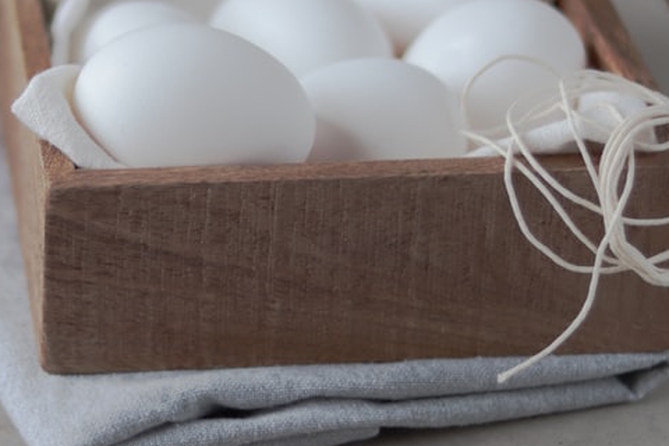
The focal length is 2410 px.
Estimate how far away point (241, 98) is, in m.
0.572
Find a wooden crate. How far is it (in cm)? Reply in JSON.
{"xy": [312, 244], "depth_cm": 56.8}
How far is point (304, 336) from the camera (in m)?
0.580
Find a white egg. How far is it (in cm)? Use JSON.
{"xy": [193, 99], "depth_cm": 57.1}
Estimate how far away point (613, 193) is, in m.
0.562
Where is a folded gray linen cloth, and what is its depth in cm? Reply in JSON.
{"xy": [173, 404], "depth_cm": 56.6}
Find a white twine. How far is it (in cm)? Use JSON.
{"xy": [612, 181], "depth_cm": 56.2}
